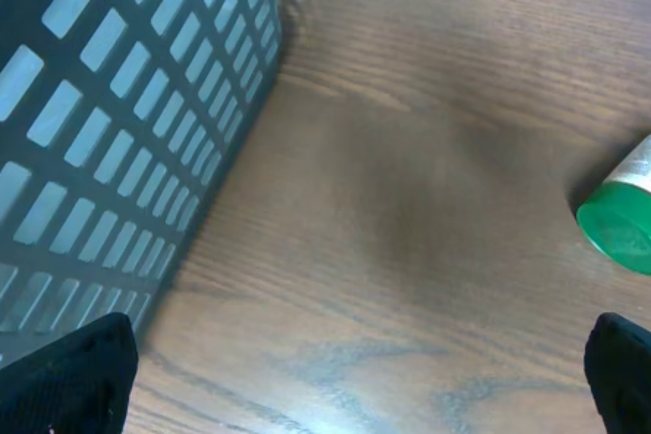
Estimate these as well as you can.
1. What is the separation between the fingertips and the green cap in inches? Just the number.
10.6
